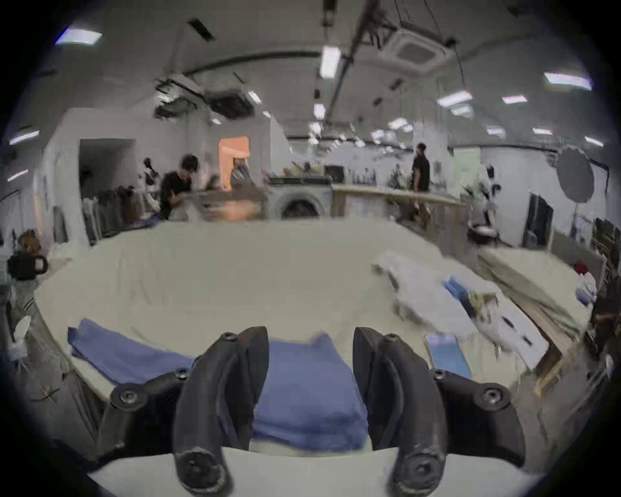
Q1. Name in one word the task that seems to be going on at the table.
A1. Folding

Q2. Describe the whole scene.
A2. A wide fisheye view shows a large pale-covered table with blue fabric near a pair of dark gripper fingers and a pile of white cloth on the right. Behind it is a bright workshop-like room with people, a front-loading washing machine and long ceiling lights.

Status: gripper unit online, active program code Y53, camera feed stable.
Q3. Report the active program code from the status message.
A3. Program code Y53

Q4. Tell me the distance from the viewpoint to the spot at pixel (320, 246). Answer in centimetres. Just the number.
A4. 73.3

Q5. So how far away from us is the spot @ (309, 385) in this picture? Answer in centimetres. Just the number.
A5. 23.6

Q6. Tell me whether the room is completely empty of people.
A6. No, there are people in the background.

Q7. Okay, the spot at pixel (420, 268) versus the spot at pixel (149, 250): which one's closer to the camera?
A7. spot at pixel (420, 268)

